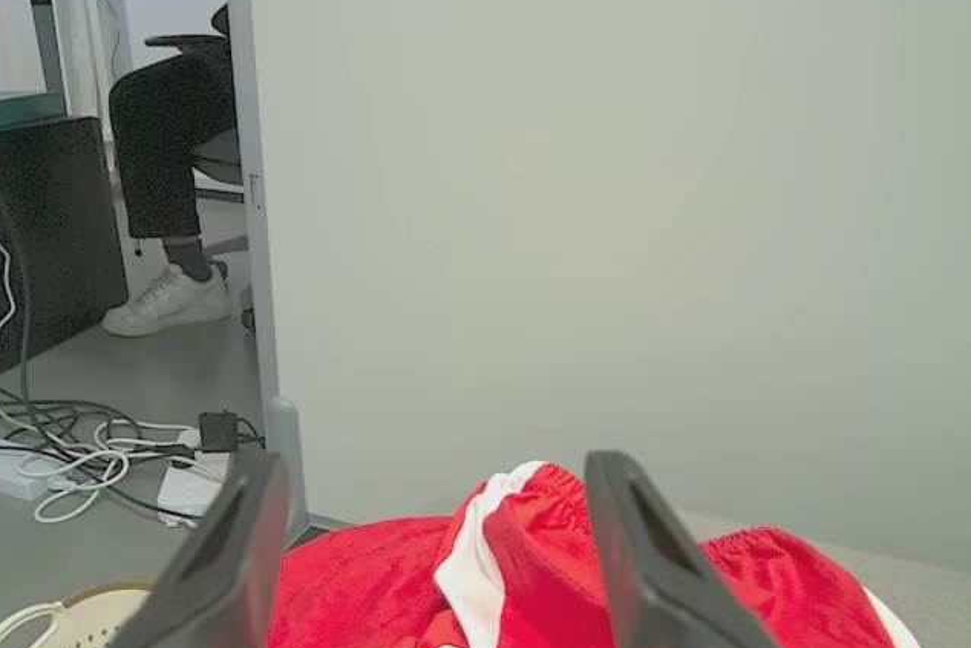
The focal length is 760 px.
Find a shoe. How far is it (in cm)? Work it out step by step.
Position in the image: (183, 301)
Edges: (111, 310), (225, 284)
Apparent size = sqrt((225 - 111)**2 + (310 - 284)**2) = 117 px
Physical size ~ 26.4 cm
Distance = focal length * physical size / apparent size = 760 * 26.4 / 117 = 171.5 cm
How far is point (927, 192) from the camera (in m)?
0.569
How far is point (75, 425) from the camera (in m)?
1.355
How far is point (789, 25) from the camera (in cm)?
55.4
